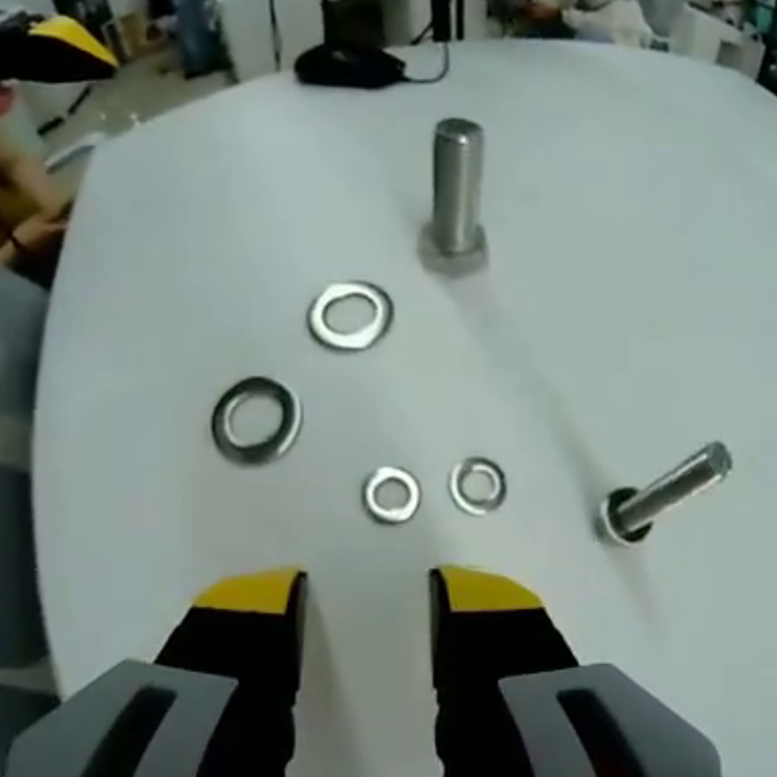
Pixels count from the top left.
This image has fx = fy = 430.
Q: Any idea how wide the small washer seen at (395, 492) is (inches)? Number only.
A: 0.7
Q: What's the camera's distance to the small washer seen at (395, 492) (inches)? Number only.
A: 5.5
